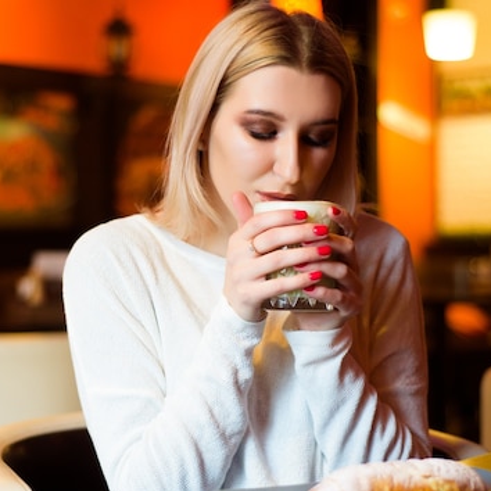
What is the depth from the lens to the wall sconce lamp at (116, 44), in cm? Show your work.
Edges: (118, 12), (118, 76)
Actual size across the view: about 37.5 cm
Size in pixels = 76 - 12 = 64 px
Focal length: about 1070 px
Distance from the camera = focal length * actual size / size in pixels = 1070 * 37.5 / 64 = 627.0 cm
